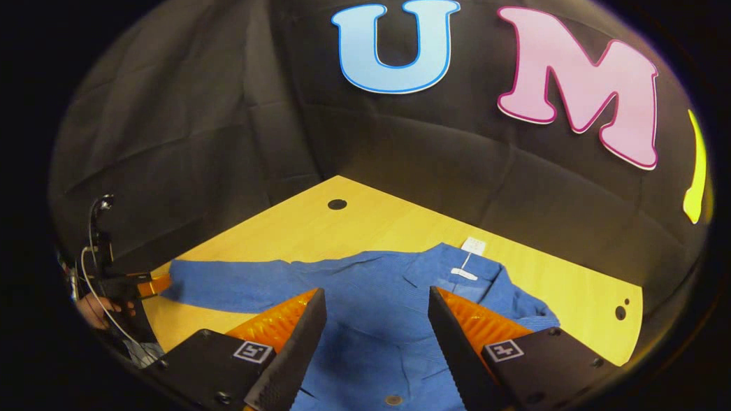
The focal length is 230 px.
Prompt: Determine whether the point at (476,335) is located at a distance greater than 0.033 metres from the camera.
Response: yes

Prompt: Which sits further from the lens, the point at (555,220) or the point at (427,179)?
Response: the point at (427,179)

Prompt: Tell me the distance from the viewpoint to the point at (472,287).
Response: about 0.364 metres

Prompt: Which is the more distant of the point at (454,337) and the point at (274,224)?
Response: the point at (274,224)

